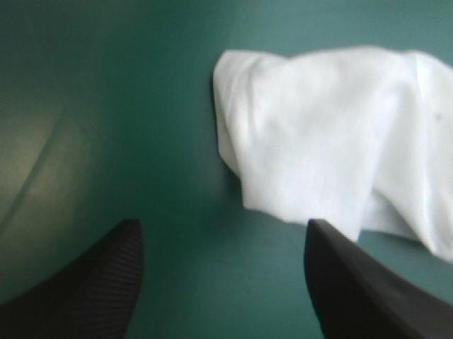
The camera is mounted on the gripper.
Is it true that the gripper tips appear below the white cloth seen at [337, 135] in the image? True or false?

True

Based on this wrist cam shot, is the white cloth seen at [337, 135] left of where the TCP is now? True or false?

False

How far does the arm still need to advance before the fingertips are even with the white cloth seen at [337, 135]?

6.8 cm

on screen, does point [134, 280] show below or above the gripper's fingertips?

Below

